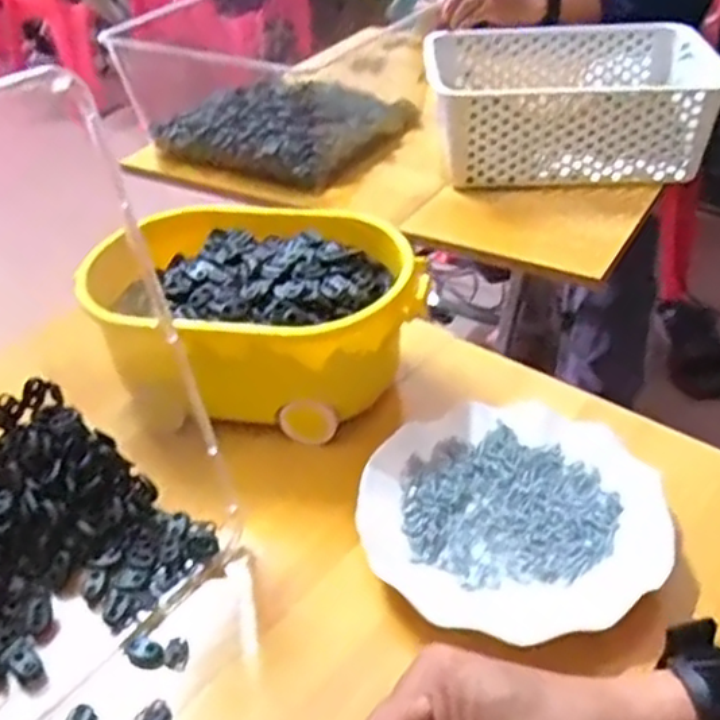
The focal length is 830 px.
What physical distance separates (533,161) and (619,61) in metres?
0.216

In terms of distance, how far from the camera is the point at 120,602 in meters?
0.492

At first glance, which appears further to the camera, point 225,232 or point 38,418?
point 225,232

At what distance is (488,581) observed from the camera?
1.607ft

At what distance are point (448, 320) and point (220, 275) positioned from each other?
0.960 m

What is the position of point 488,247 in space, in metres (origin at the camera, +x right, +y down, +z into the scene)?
(0.127, -0.111, 0.816)

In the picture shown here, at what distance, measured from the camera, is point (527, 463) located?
557 mm

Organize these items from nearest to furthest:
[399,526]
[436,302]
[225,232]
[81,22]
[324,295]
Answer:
[399,526] → [324,295] → [225,232] → [436,302] → [81,22]

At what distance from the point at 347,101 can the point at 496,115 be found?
0.819ft

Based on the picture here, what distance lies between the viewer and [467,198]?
88.8 centimetres

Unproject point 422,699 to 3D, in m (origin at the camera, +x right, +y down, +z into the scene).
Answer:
(0.025, 0.133, 0.326)

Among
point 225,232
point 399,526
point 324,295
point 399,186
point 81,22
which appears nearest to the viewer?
point 399,526

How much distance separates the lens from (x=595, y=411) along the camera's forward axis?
2.011ft

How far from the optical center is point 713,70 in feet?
3.190

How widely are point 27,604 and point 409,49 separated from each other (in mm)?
1048

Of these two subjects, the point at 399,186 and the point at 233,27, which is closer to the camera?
the point at 399,186

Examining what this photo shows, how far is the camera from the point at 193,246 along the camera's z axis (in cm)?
68.0

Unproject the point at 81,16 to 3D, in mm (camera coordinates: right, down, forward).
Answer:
(-808, -997, 2432)

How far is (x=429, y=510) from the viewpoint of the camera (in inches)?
20.63

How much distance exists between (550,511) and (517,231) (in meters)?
0.388

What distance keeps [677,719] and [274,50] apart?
8.258ft

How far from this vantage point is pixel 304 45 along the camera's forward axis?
255.1cm

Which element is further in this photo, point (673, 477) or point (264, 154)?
point (264, 154)
